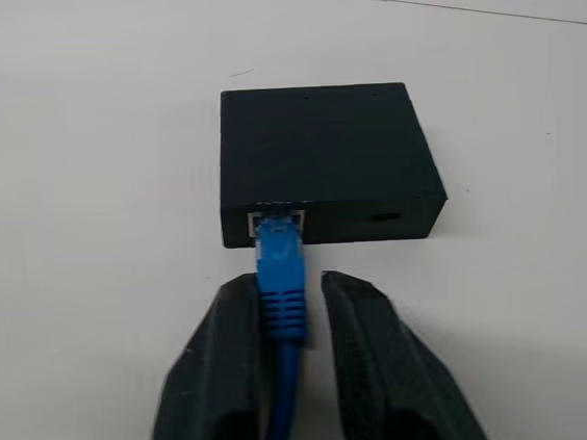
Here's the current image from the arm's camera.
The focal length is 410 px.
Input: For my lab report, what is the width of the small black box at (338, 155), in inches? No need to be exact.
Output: 2 inches
